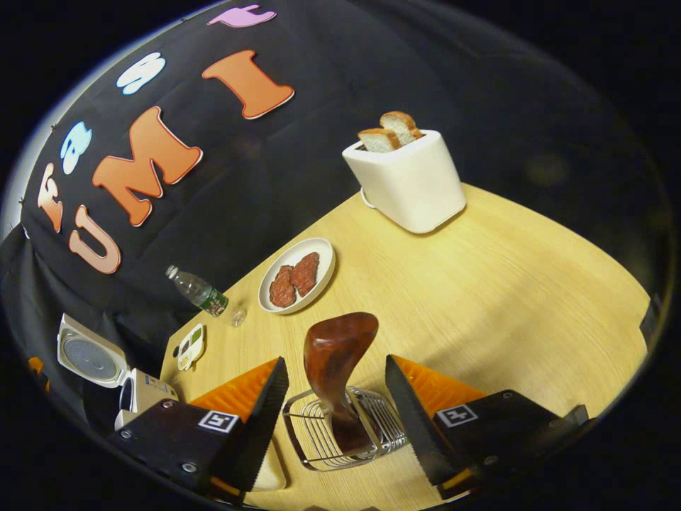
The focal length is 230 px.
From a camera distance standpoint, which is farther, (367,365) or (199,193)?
(199,193)

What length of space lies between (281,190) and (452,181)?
43.3 centimetres

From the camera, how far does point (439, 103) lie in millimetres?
489

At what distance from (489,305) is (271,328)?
0.42 meters

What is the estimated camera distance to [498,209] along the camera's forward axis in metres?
0.34

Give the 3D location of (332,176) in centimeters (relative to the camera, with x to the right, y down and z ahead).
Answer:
(-2.0, -24.5, 59.0)

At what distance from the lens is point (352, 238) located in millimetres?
514

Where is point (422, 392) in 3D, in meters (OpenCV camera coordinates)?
(0.040, 0.074, 0.086)

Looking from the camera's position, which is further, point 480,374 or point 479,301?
point 479,301

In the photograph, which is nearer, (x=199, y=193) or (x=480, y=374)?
(x=480, y=374)

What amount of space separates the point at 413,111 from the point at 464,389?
2.295 feet

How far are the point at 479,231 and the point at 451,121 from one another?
0.47 m

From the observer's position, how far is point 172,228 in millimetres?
551

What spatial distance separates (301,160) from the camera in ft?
1.79

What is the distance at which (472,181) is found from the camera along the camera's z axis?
665 millimetres

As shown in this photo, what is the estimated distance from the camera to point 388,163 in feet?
0.99

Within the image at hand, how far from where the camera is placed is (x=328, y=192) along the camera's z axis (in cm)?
61.8

